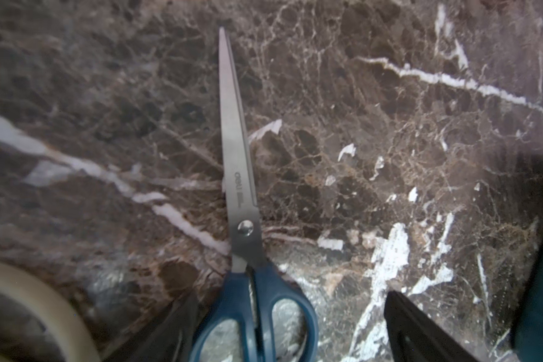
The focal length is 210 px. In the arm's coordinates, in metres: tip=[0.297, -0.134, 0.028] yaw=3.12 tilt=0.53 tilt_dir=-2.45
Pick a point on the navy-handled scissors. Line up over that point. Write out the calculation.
Navy-handled scissors: pixel (231, 306)
Where the gripper would land: (281, 290)
Offset right in the image ≈ -0.024 m
Offset up in the image ≈ -0.003 m
Image right, in the arm's axes = (cos(yaw), sin(yaw)) = (cos(3.12), sin(3.12)) = (-1.000, 0.022)
Image up, in the arm's axes = (-sin(yaw), cos(yaw)) = (-0.022, -1.000)
Move = offset right × image right + offset up × image up = -0.024 × (-1.000, 0.022) + (-0.003) × (-0.022, -1.000) = (0.024, 0.002) m
Goal = tip + move = (0.297, -0.134) + (0.024, 0.002) = (0.321, -0.132) m
Length of the move = √(0.024² + 0.002²) = 0.024 m
Lined up before moving (within 0.02 m)? 0.024 ≥ 0.02, so no
